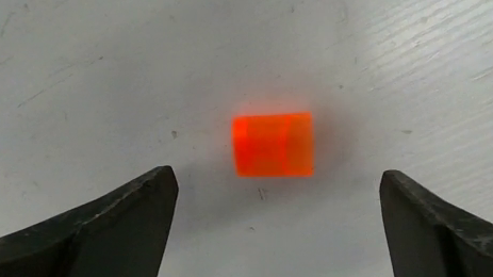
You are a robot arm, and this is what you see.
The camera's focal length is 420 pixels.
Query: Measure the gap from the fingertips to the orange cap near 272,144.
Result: roughly 14 millimeters
